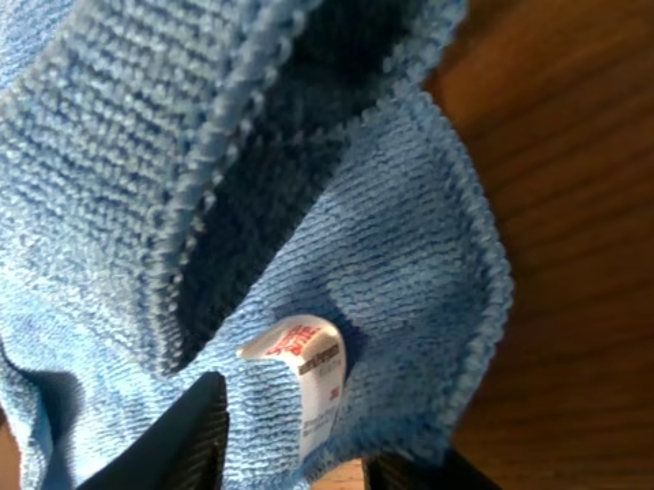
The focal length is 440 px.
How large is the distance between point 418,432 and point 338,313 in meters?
0.03

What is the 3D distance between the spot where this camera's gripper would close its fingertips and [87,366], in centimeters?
11.5

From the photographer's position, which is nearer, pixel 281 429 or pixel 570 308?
pixel 570 308

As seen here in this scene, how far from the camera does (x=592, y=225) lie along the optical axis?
7.2 centimetres

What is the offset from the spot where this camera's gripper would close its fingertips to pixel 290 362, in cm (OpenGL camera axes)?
(-0.1, 0.7, -0.6)

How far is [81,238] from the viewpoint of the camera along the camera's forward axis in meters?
0.05

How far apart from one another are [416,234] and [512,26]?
0.04 metres

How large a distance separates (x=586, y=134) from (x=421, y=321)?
0.04 meters

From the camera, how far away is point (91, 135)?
44 mm

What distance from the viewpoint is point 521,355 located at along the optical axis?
80mm

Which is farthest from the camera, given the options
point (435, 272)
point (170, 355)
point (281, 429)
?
point (281, 429)

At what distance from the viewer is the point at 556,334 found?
7.7 centimetres

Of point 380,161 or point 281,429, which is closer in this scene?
point 380,161

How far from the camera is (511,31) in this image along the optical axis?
74 mm

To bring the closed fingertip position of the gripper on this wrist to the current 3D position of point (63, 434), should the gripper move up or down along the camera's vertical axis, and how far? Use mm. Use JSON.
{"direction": "down", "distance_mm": 45}

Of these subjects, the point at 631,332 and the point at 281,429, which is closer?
the point at 631,332

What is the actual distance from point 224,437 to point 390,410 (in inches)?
1.65

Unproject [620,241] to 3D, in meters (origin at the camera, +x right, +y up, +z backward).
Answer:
(0.044, 0.001, -0.070)

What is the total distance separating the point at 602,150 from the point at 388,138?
0.03 m

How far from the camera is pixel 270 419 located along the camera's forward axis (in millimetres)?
110

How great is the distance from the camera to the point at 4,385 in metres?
0.18

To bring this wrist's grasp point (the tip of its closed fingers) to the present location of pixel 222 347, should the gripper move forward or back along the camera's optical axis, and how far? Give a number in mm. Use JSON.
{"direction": "forward", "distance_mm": 23}

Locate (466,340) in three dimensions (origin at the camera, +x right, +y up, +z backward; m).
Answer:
(0.023, -0.016, -0.074)

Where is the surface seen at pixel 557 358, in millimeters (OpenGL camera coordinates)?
(39, -19, -77)

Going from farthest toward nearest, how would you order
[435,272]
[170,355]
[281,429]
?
[281,429], [435,272], [170,355]

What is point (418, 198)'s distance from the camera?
0.274ft

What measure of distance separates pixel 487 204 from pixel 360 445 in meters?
0.05
